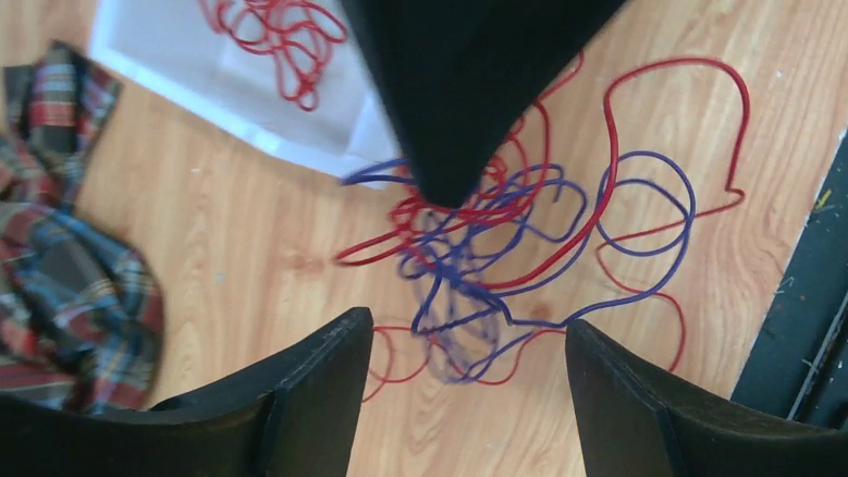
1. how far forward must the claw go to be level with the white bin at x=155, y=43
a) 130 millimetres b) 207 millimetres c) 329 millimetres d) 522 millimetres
b)
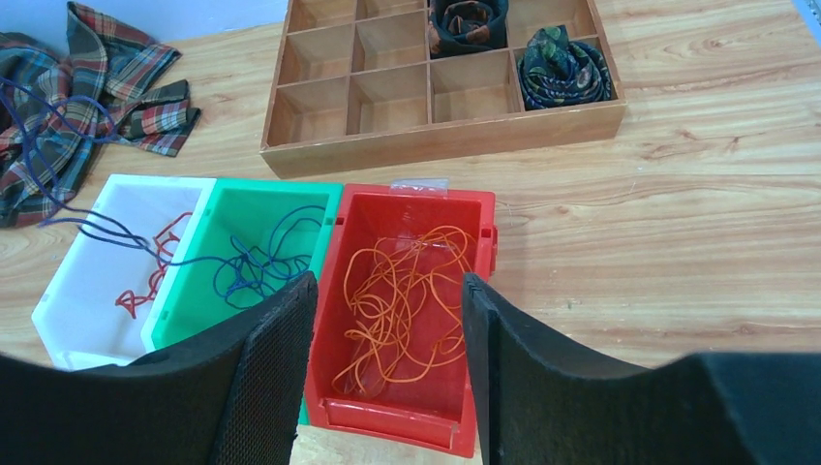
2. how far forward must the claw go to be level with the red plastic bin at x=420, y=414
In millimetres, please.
6 millimetres
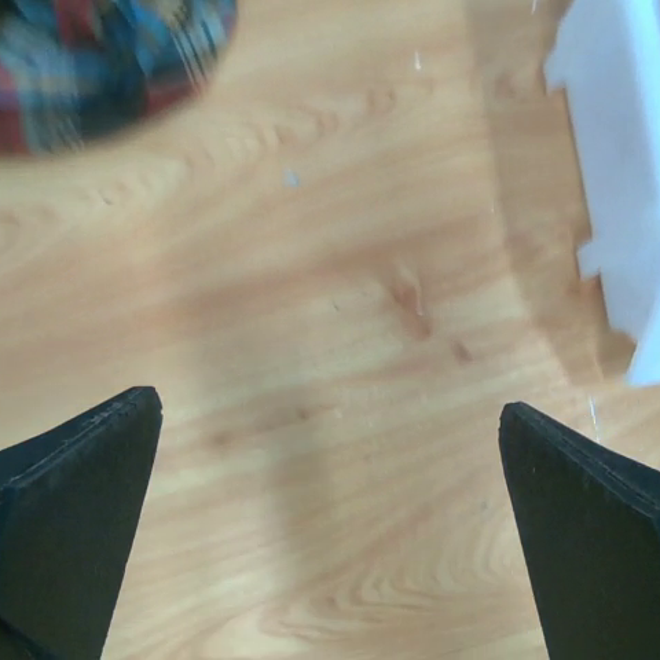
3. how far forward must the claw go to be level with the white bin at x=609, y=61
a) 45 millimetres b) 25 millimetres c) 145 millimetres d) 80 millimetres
c)
